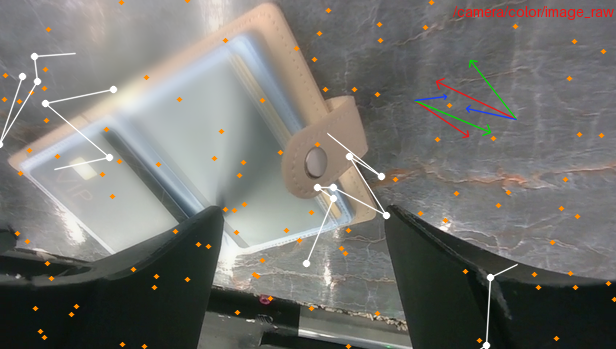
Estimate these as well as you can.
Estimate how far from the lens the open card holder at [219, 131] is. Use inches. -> 5 inches
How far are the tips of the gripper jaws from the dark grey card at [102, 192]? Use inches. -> 4 inches
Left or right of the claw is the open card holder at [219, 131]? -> left
